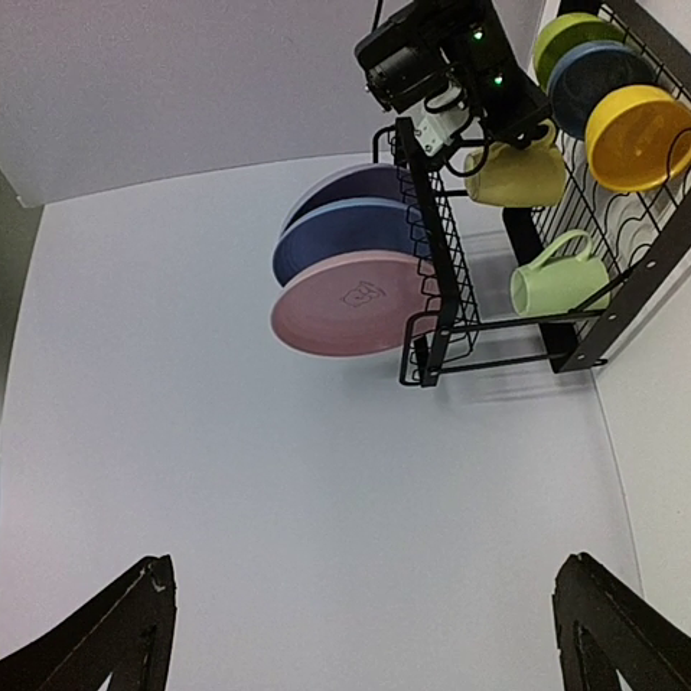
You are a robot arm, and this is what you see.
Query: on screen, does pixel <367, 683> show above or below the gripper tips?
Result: In the photo, pixel <367, 683> is below the gripper tips.
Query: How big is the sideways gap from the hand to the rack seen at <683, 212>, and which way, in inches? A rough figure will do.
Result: Around 10in right.
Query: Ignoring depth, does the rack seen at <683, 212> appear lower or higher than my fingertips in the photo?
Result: In the photo, the rack seen at <683, 212> appears higher than the fingertips.
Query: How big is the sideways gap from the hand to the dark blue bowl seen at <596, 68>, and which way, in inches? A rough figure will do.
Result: Around 8in right.
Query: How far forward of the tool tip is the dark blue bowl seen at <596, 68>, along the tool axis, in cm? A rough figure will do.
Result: 37cm in the pointing direction.
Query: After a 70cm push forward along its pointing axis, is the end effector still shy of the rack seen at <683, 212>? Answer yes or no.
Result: no
